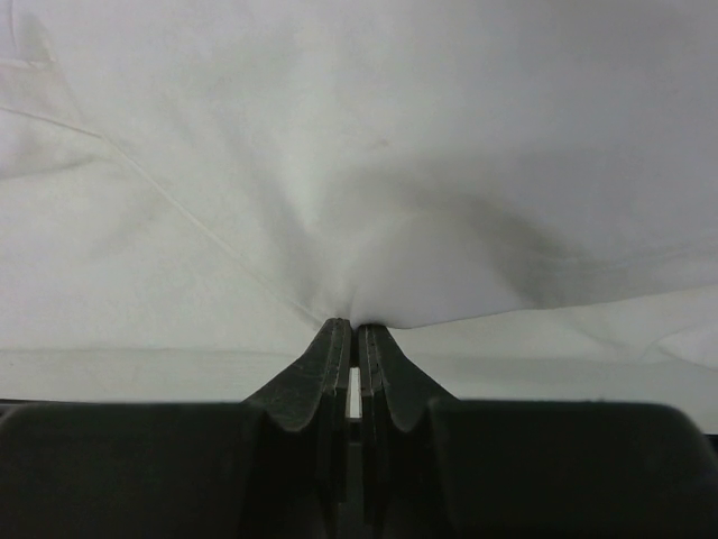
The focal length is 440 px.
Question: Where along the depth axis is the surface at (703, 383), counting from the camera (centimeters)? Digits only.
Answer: 18.3

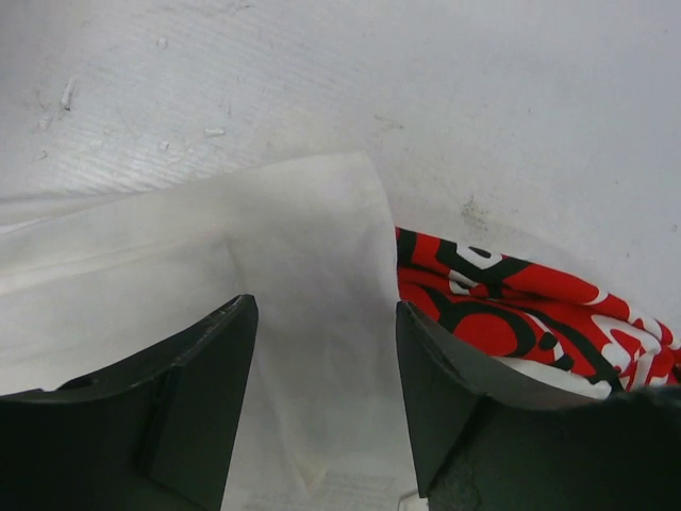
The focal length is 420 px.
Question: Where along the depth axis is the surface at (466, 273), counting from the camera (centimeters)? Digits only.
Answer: 17.2

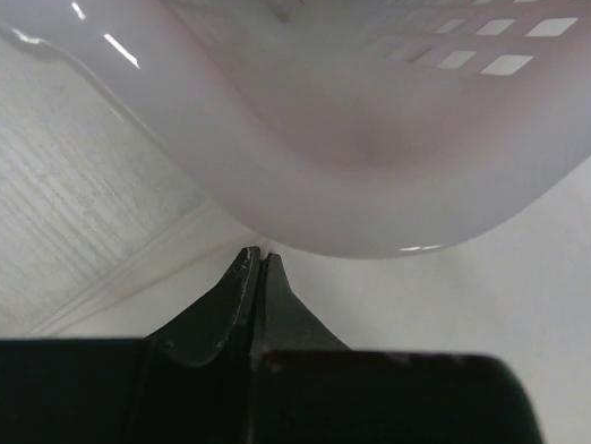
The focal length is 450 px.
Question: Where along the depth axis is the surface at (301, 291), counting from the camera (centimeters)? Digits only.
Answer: 18.2

